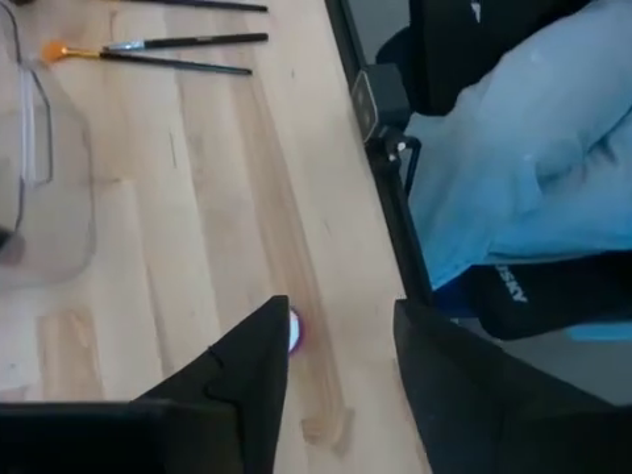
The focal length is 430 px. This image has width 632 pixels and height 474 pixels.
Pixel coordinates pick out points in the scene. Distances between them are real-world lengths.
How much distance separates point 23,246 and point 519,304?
1.892 feet

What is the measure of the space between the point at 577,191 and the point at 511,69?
17.5 centimetres

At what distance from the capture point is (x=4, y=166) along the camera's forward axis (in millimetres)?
334

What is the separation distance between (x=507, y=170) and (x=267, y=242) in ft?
0.770

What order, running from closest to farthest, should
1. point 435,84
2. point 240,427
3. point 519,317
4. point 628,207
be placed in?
point 240,427 < point 628,207 < point 519,317 < point 435,84

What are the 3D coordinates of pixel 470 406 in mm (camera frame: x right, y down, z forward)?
(25, 27, 68)

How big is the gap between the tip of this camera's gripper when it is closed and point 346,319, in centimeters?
21.4

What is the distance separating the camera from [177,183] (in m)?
0.337

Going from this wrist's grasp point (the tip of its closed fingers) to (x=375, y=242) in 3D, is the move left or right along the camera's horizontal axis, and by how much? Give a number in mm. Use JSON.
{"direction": "right", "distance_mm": 39}

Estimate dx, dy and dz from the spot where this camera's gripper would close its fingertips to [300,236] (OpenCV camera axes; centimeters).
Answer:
(-1.9, -2.1, 22.2)

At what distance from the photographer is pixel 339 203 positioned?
1.108ft

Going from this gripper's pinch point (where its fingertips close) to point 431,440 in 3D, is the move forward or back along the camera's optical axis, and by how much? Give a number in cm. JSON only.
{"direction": "back", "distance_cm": 2.6}

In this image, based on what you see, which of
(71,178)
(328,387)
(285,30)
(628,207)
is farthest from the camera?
(628,207)

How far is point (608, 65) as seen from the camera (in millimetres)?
469

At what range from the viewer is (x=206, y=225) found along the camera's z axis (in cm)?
33.0

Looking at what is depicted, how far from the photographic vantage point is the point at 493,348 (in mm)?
78

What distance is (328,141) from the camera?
34.8 centimetres

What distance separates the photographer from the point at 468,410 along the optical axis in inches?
2.74

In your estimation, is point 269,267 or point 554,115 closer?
point 269,267

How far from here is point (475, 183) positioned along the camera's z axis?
1.330ft

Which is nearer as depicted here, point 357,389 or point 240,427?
point 240,427

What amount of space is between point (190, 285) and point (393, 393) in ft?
0.556

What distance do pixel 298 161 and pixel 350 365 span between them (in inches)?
6.42

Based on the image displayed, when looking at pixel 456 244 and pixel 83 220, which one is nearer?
pixel 83 220

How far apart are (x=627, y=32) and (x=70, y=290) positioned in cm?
63.4

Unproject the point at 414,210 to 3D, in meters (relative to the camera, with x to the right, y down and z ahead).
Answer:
(0.097, -0.027, 0.426)

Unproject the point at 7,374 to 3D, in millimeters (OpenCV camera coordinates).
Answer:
(-225, 100, 300)
